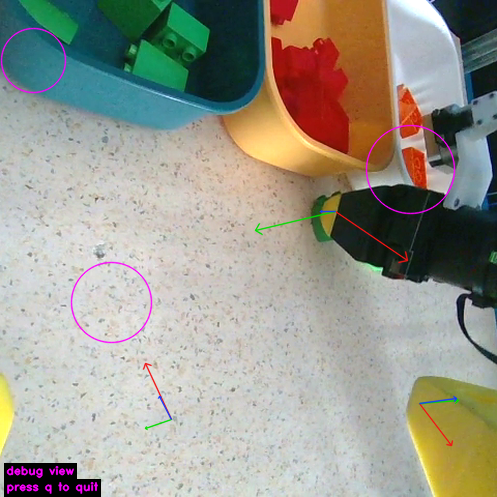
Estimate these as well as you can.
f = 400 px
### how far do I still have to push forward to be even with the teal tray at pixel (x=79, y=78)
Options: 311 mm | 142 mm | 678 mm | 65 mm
142 mm

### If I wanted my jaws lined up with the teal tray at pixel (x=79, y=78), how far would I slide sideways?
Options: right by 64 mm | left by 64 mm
left by 64 mm

